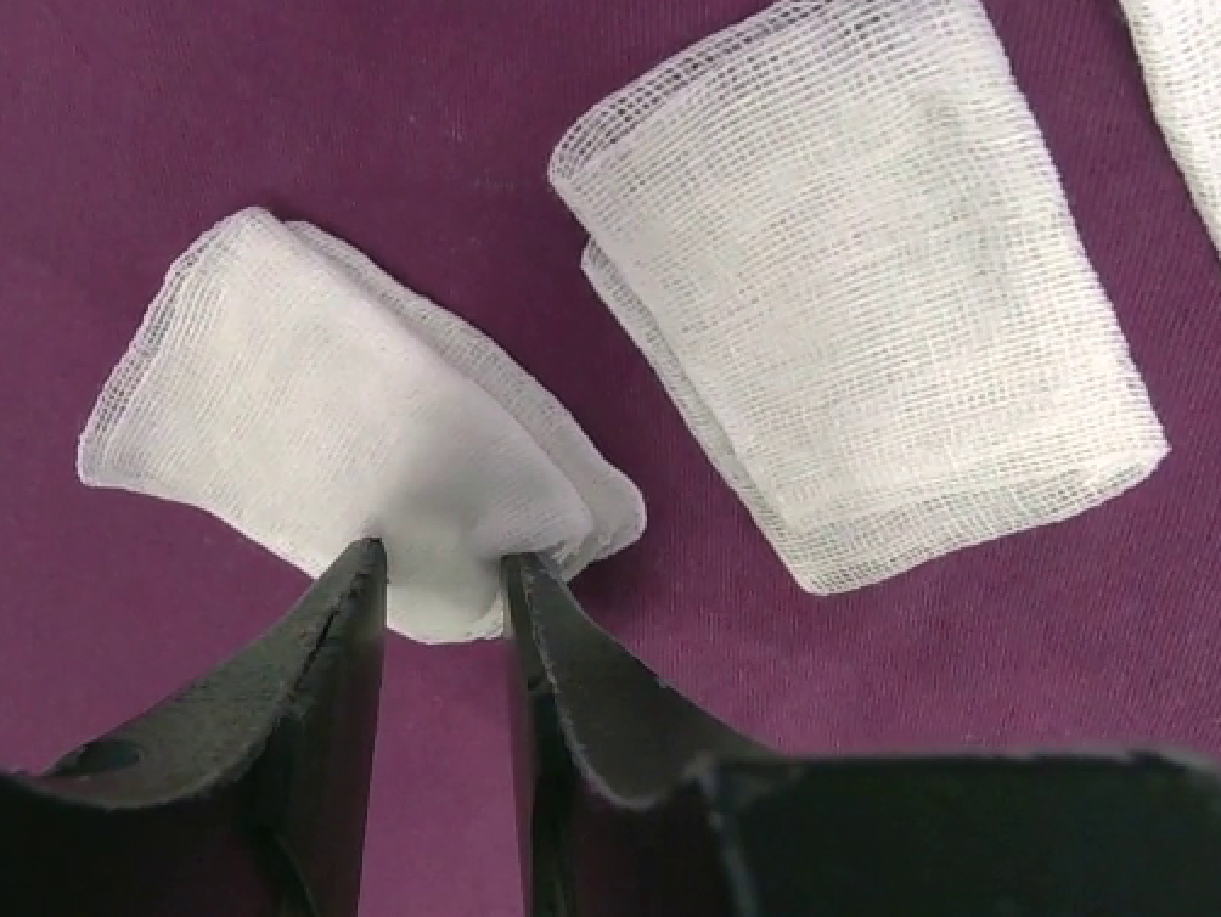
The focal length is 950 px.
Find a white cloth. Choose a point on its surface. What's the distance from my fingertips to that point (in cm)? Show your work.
Where the fingertips would meet: pixel (447, 551), depth ≈ 14.8 cm
White cloth: pixel (293, 397), depth ≈ 13.5 cm
Forward = object depth − fingertip depth = 13.5 − 14.8 = -1.3 cm
Right of the fingertips ≈ -2.1 cm
Down from the fingertips ≈ -2.4 cm
Total distance = √(forward² + right² + down²) = √((-1.3)² + (-2.1)² + (-2.4)²) = 3.4 cm
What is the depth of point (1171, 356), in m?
0.108
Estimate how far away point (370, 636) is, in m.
0.129
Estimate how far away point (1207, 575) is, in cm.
12.1
